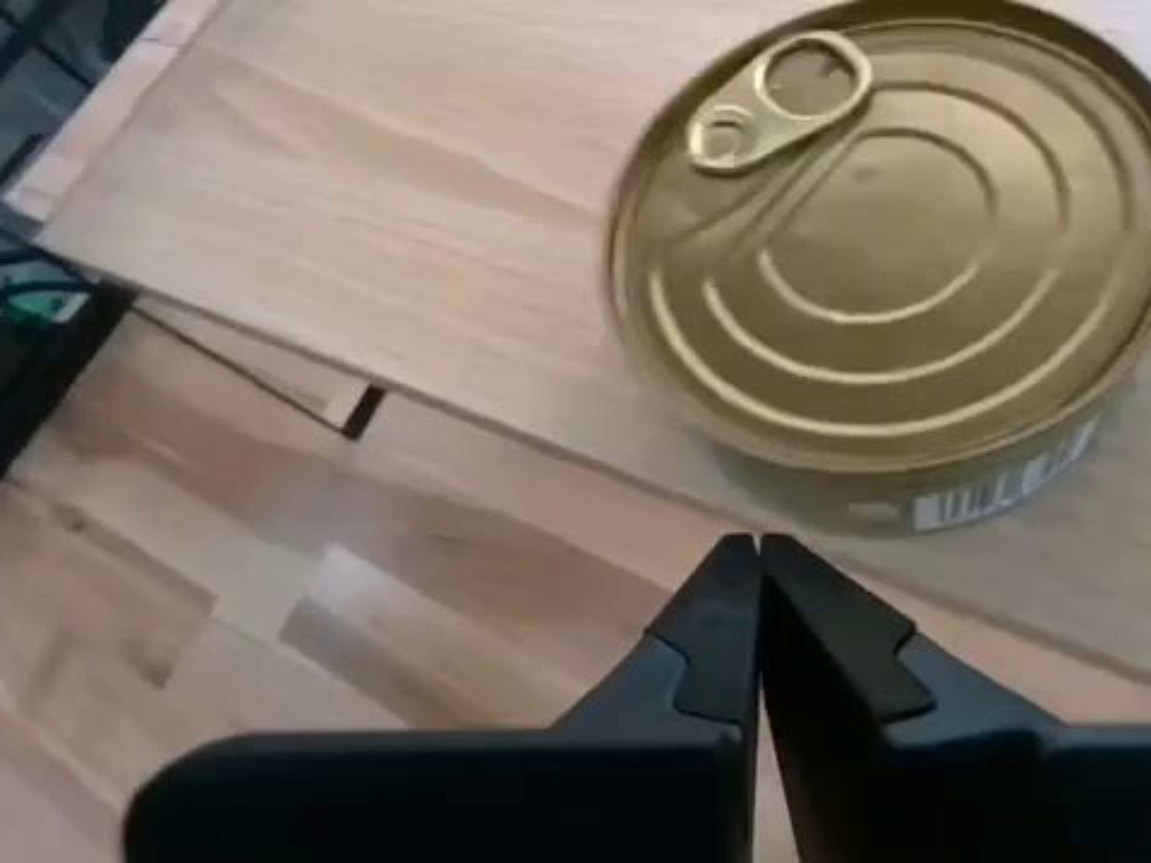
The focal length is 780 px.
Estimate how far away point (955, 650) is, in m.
0.254
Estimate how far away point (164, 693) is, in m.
0.330
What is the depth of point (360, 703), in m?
0.303
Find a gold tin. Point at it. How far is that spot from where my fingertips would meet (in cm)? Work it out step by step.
Where the fingertips would meet: pixel (766, 563), depth ≈ 10.9 cm
Gold tin: pixel (907, 207), depth ≈ 11.8 cm
Ahead = object depth − fingertip depth = 11.8 − 10.9 = 0.9 cm
Right of the fingertips ≈ 2.2 cm
Down from the fingertips ≈ -5.2 cm
Total distance = √(ahead² + right² + down²) = √(0.9² + 2.2² + (-5.2)²) = 5.7 cm
